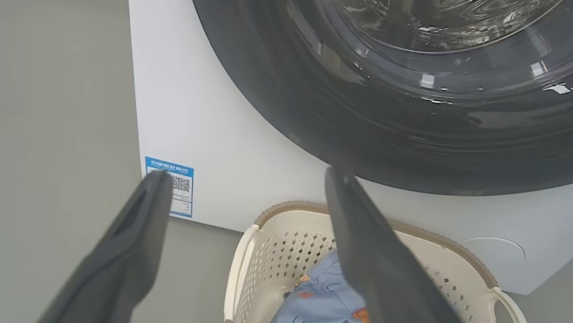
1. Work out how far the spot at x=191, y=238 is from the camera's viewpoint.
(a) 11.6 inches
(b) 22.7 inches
b
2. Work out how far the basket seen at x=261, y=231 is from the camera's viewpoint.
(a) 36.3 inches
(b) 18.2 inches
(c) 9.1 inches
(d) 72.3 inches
b
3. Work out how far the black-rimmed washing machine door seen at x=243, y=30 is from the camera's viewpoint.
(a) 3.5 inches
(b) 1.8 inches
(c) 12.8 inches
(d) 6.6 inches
c
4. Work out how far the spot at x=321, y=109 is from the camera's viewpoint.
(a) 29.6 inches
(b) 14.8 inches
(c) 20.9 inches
b
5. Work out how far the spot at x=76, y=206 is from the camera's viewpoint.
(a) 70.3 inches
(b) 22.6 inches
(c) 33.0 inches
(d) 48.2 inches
b
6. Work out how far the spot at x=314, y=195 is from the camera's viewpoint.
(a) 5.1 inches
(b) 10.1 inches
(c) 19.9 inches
c
